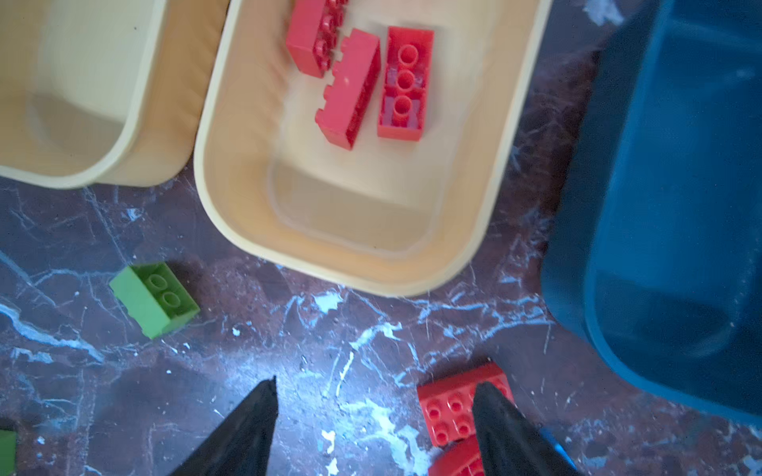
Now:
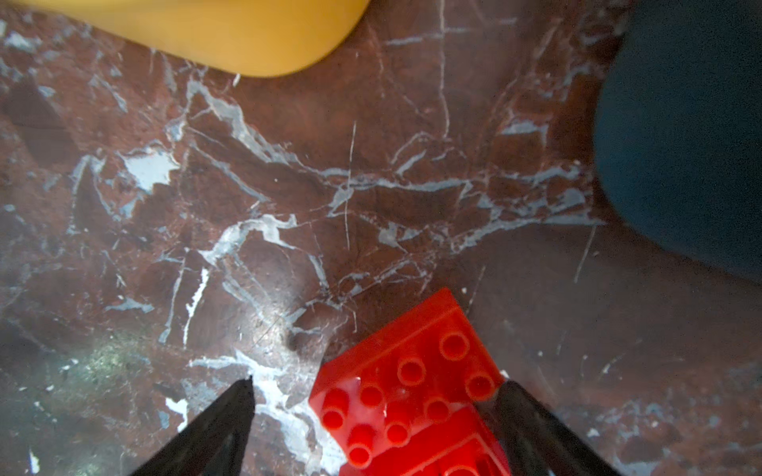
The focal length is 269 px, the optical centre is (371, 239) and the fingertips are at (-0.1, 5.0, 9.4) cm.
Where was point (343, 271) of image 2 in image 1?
[425, 351]
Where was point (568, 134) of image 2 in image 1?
[530, 282]
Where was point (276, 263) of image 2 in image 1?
[390, 348]
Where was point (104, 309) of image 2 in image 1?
[293, 377]
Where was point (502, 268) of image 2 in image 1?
[507, 346]
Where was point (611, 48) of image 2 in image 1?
[544, 245]
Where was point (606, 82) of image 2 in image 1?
[544, 260]
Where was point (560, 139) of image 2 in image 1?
[527, 284]
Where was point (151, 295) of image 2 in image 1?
[321, 368]
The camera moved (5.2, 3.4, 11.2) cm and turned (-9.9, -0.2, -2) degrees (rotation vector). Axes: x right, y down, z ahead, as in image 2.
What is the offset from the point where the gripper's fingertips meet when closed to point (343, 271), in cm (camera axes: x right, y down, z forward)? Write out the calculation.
In image 1: (425, 351)
Lens distortion: small
With the camera's turn undone = (425, 351) rotated by (9.9, 0.2, 2) degrees = (420, 301)
Parallax in x = 420 - 343 = 77 px
Pixels from centre = 420 - 371 = 49 px
Depth = (focal length * move right - pixels from centre * move ahead) / parallax = (269 * 5.2 - 49 * 11.2) / 77 = (1398.8 - 548.8) / 77 = 850 / 77 = 11.0 cm
Right of the camera = (x - centre x) * depth / focal length = (343 - 371) * 11.0 / 269 = -1.1 cm
Down from the camera = (y - centre y) * depth / focal length = (271 - 239) * 11.0 / 269 = 1.3 cm
From the fingertips = (right, down, depth) - fingertips = (-1.1, 1.3, 11.0) - (-0.1, 5.0, 9.4) = (-1.0, -3.7, 1.6) cm
Between the fingers? no
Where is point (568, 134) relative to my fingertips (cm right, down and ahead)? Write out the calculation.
In image 1: (530, 282)
Lens distortion: small, but non-square pixels can throw off triangulation
Depth by eye: about 9.4 cm
Right of the camera: about 7.0 cm
Down from the camera: about -3.5 cm
From the fingertips = (right, down, depth) - fingertips = (7.0, -3.5, 9.4) - (-0.1, 5.0, 9.4) = (7.1, -8.5, 0.0) cm
Between the fingers? no
